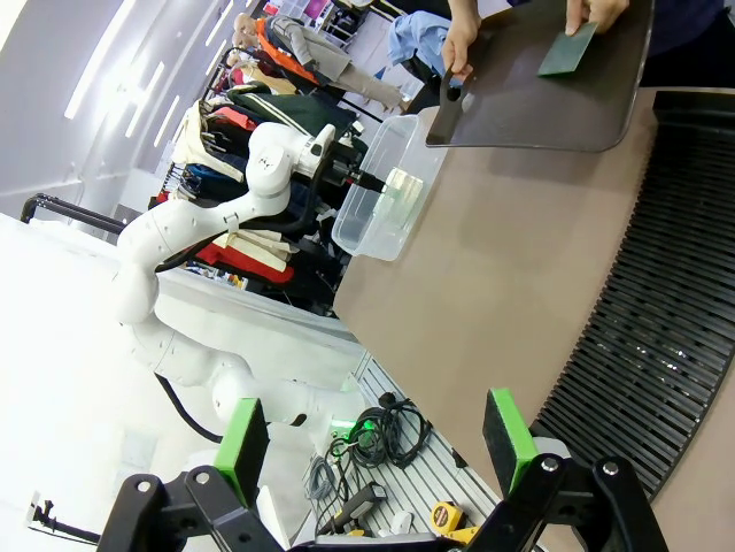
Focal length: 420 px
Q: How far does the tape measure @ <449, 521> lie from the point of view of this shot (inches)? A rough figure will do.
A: Roughly 25 in.
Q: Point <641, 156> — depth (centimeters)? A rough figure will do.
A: Roughly 43 cm.
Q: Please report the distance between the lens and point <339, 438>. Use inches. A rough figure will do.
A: Roughly 39 in.
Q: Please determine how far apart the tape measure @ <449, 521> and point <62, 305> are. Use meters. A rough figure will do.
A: Roughly 1.89 m.
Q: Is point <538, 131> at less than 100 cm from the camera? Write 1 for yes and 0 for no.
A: 1
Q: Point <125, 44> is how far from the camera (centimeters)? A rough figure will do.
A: Roughly 285 cm.
